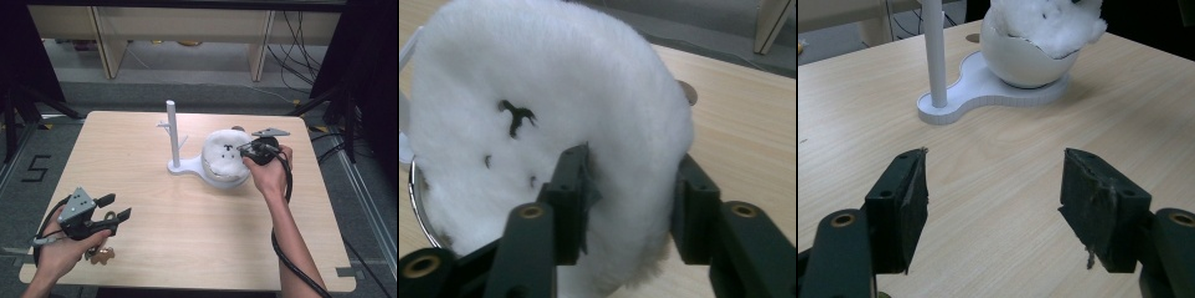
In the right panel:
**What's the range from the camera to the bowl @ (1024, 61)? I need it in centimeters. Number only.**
32.9

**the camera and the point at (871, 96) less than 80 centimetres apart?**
Yes

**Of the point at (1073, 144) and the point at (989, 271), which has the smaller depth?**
point at (989, 271)

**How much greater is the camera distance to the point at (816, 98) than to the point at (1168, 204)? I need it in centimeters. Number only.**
7.9

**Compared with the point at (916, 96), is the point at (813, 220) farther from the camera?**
No

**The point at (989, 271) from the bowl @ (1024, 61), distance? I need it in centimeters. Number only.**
23.8

